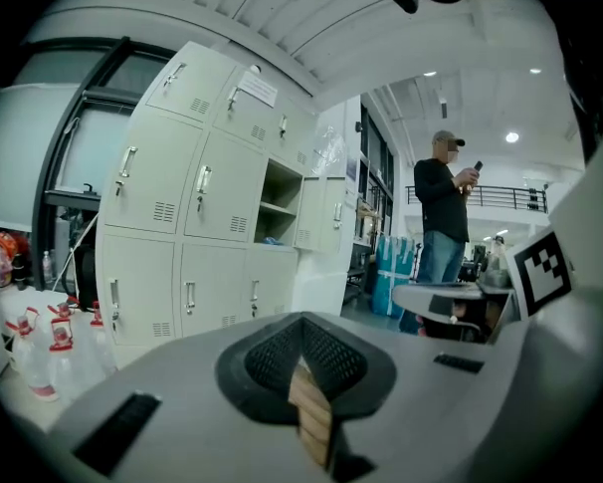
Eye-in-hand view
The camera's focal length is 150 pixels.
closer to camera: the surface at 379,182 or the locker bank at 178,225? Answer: locker bank at 178,225
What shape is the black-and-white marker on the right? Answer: It is square, though it looks tilted from this angle.
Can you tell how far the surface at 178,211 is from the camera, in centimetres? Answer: 43.7
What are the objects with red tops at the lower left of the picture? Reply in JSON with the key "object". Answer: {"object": "clear plastic containers"}
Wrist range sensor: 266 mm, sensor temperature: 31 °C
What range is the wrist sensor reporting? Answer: 266 mm
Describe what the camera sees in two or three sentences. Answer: A wide-angle view shows an indoor space with a bank of pale metal lockers on the left and a person in a cap and dark top standing on the right, looking at something in their hands. Clear plastic containers with red tops sit at the lower left, and a black-and-white square marker is at the right. A gripper with dark textured pads fills the bottom of the view.
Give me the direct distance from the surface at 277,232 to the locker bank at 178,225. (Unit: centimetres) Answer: 65.6
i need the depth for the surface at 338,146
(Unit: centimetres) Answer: 116.7
